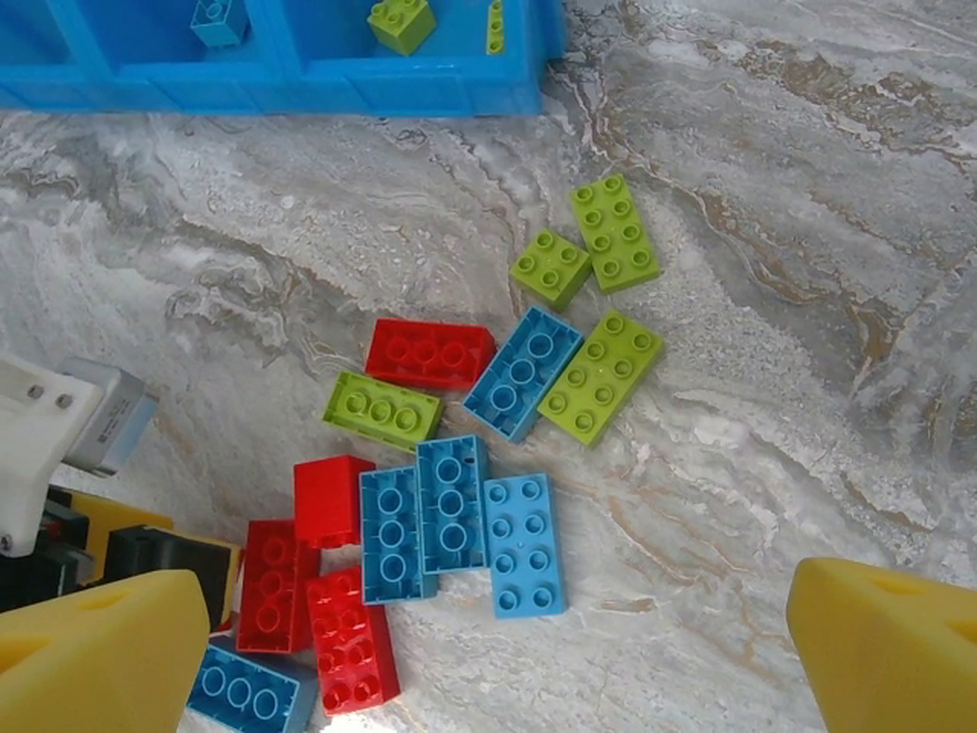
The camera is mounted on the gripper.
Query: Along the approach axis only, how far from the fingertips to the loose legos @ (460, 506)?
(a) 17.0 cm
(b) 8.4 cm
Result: a
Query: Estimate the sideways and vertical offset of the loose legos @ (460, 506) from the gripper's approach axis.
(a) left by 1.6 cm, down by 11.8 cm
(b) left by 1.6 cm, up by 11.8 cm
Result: a
